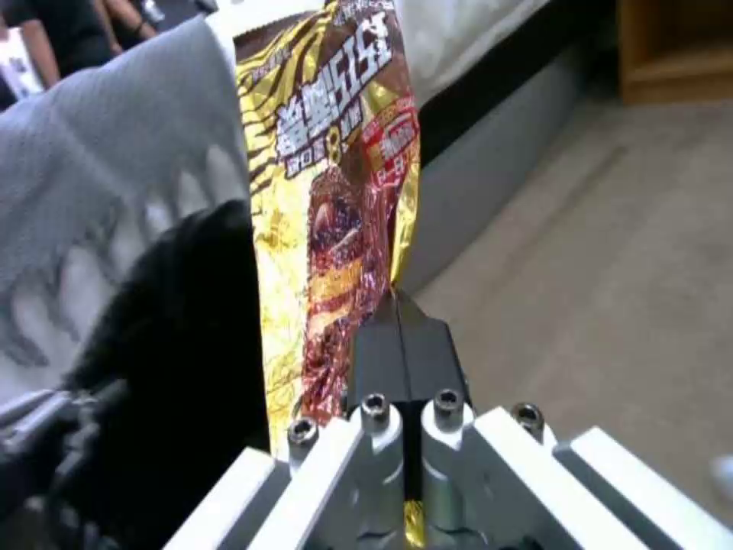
(1) Depth ordering question: the point at (x=23, y=179) in front of the point at (x=702, y=236) relative to the camera?
Solution: yes
(2) Which of these two is further from the camera: the point at (x=648, y=279), the point at (x=705, y=325)?
Solution: point at (x=648, y=279)
(3) how far away is the point at (x=503, y=336) from the camera in this shot
Measure in inches. Just the number.
Solution: 27.0
(4) Is the point at (x=586, y=421) in excess of 40 inches from the lens?
Solution: no
(5) Q: distance between the point at (x=23, y=179) and the point at (x=702, y=236)? Measure in inches. Just the number.
Solution: 41.1
(6) What is the true 3D distance from the point at (x=503, y=336) to the point at (x=519, y=370)? Measure in inches. Just the number.
Solution: 2.8
